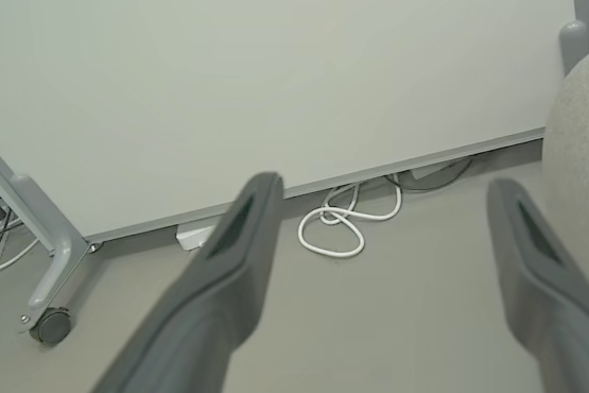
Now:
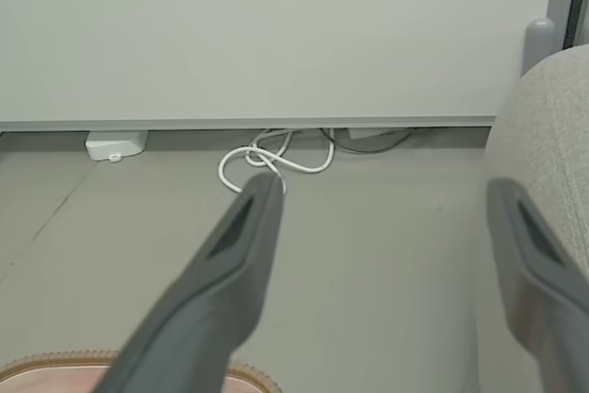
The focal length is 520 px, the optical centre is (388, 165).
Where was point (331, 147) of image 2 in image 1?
[398, 191]
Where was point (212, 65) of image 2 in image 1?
[272, 140]
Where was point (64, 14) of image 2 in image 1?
[136, 126]
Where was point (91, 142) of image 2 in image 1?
[181, 234]
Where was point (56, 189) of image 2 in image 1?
[158, 284]
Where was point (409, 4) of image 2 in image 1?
[439, 42]
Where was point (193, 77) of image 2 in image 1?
[258, 155]
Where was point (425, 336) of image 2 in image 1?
[527, 358]
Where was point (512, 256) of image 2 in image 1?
on the gripper
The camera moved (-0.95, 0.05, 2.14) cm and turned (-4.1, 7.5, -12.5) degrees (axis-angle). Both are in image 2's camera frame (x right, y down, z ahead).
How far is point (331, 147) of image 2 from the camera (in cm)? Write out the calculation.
In image 1: (398, 191)
Lens distortion: small
With the camera's turn undone = (398, 191) rotated by (4.1, -7.5, 12.5) degrees = (328, 148)
Shift in x = 328 - 331 = -3 px, too small to triangulate
Estimated depth ≈ 88.6 cm
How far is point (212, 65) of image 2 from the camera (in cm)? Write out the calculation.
In image 1: (272, 140)
Lens distortion: small
With the camera's turn undone = (272, 140) rotated by (4.1, -7.5, 12.5) degrees = (210, 68)
Shift in y = 68 - 65 = 3 px, too small to triangulate
Estimated depth ≈ 78.0 cm
